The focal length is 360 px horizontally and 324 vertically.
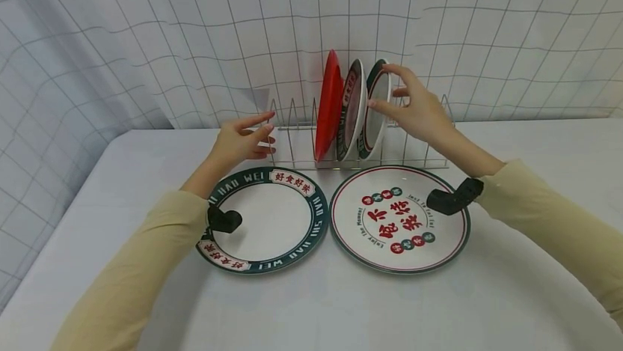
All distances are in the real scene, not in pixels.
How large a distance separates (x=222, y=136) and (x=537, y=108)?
0.574 m

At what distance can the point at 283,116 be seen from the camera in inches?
25.24

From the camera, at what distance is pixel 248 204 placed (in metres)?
0.570

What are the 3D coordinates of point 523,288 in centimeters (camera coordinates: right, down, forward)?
(26.7, 15.7, 44.9)

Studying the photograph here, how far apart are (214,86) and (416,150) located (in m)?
0.375

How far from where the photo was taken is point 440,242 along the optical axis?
500 mm

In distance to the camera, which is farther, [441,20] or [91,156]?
[91,156]

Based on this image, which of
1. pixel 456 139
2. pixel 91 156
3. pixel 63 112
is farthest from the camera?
pixel 91 156

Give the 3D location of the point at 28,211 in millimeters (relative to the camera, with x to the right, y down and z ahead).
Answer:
(-401, 55, 525)

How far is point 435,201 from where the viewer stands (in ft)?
1.363

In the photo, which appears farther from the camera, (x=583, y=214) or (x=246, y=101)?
(x=246, y=101)

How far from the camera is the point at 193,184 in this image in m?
0.445

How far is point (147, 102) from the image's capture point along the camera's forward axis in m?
0.672

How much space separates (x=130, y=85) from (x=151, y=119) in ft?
0.324

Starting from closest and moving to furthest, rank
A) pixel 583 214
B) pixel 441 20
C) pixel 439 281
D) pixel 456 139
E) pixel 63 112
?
pixel 583 214 < pixel 456 139 < pixel 439 281 < pixel 441 20 < pixel 63 112

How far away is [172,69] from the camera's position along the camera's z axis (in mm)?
608

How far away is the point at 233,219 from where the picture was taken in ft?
1.571

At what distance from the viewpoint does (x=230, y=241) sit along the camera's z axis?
524 millimetres

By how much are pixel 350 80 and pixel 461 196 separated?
0.314 meters

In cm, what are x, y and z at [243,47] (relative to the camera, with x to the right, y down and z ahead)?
(-10.9, -22.9, 57.1)

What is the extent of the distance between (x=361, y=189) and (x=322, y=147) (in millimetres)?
97

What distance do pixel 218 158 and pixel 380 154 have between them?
10.52 inches

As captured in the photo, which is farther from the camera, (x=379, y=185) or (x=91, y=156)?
(x=91, y=156)
